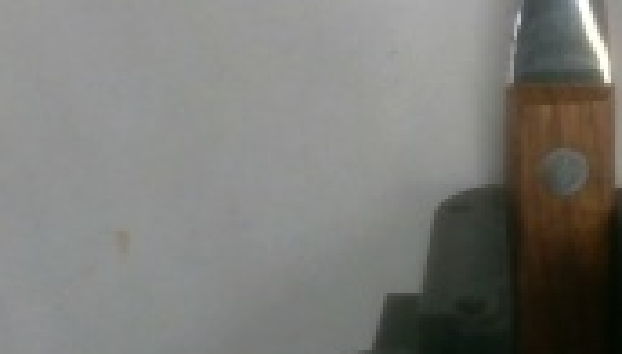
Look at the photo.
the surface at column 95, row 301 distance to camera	11.7 centimeters
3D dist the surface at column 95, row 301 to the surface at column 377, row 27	5.4 centimeters
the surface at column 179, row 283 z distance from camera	11.4 centimeters
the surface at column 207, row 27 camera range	11.0 centimeters
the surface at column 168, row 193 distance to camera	11.3 centimeters
